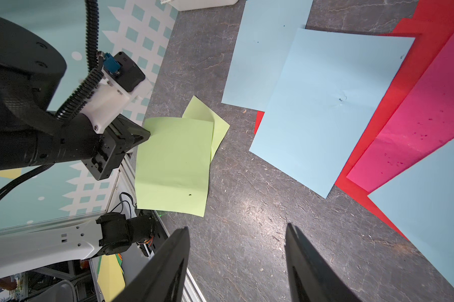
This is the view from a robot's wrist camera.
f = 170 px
the light blue sheet at (339, 71) side-to-side offset	Right by 0.155 metres
the green sheet at (198, 111) side-to-side offset	Left by 0.094 metres
the magenta sheet at (417, 127) side-to-side offset	Right by 0.215 metres
